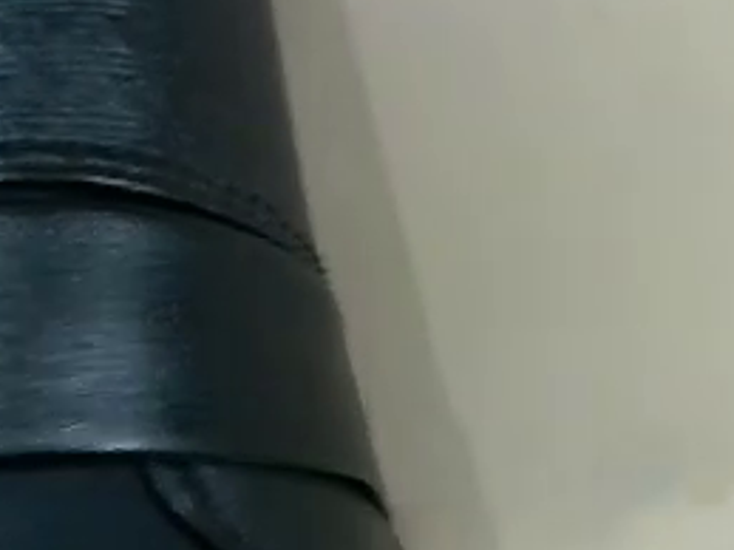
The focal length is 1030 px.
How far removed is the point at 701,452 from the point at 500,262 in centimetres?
5.6

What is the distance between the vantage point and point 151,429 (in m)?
0.093

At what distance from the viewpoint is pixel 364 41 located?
0.161m

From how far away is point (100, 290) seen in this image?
0.097 metres

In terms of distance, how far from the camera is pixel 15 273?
95mm

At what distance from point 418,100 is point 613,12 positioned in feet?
0.112

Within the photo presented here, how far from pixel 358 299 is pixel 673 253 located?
0.180 feet

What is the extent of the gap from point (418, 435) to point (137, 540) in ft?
0.335

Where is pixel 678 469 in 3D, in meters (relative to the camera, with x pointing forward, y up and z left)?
(0.189, -0.037, -0.059)

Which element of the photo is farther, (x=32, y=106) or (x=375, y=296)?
(x=375, y=296)

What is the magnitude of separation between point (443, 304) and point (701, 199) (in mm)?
48

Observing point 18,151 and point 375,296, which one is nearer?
point 18,151

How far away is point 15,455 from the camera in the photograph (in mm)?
89

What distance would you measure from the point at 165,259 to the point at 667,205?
0.323 ft

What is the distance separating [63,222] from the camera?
0.098m

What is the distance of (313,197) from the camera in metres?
0.171

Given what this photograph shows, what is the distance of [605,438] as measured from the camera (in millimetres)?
187

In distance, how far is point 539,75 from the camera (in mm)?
162

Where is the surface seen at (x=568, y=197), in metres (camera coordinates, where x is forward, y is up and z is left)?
(0.170, 0.013, -0.033)

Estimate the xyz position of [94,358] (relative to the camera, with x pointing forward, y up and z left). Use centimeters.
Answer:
(9.4, -0.7, 2.6)
